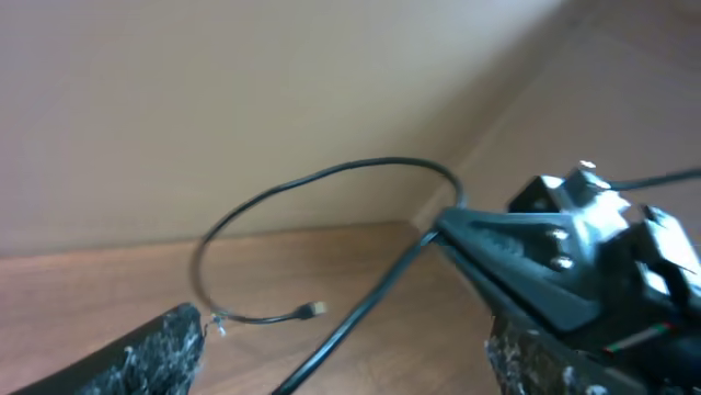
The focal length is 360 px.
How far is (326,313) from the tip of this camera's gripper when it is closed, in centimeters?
54.7

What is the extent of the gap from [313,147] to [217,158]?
162 mm

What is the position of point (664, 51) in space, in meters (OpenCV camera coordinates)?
(0.614, -0.288, 0.689)

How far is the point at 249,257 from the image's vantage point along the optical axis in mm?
617

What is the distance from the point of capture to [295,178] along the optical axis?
2.048 feet

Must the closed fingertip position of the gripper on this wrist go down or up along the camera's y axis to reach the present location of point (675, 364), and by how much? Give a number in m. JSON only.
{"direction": "down", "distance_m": 0.043}

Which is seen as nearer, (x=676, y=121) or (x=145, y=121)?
(x=145, y=121)

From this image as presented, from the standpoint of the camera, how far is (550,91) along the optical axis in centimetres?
81.7

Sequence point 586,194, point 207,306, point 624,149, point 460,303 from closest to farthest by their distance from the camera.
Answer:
point 586,194
point 207,306
point 624,149
point 460,303

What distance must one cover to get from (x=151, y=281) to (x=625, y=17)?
39.53 inches

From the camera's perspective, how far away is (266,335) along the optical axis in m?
0.521

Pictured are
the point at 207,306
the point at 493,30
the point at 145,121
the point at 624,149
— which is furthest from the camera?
the point at 624,149

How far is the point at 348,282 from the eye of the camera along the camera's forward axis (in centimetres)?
70.6

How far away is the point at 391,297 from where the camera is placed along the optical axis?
0.739m

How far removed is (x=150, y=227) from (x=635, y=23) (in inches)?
38.60

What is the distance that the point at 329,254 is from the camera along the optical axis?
29.18 inches

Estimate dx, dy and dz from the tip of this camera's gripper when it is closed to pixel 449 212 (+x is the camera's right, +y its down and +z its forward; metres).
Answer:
(0.054, -0.026, 0.097)

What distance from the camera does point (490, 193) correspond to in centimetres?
91.4

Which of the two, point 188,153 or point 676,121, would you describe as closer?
point 188,153

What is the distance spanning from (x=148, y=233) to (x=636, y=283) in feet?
1.845

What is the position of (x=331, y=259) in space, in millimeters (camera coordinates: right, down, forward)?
(-41, 125, 730)

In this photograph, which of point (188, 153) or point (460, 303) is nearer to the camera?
point (188, 153)

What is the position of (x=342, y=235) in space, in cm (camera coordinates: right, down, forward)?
(-2.0, 8.5, 81.7)

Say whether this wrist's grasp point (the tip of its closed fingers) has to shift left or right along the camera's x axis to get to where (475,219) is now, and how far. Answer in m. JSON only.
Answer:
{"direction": "right", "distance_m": 0.068}

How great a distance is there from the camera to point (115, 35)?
1.076ft

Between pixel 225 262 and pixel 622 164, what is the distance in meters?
0.810

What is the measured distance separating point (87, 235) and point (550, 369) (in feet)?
1.815
